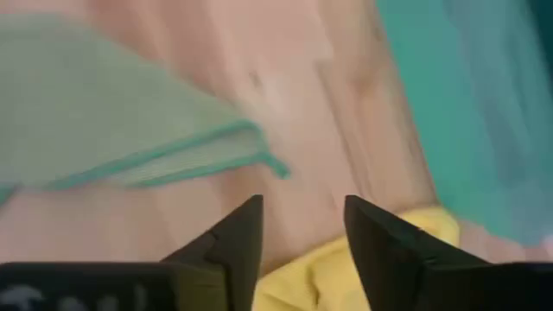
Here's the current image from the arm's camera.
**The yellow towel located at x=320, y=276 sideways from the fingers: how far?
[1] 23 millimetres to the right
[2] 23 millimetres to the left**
1

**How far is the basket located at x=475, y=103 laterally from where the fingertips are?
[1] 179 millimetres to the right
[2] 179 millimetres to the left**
1

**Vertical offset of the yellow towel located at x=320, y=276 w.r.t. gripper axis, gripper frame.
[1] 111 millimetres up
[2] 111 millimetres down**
2

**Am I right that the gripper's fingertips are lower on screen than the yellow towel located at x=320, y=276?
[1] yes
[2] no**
2

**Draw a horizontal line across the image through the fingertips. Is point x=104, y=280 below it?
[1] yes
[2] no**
1

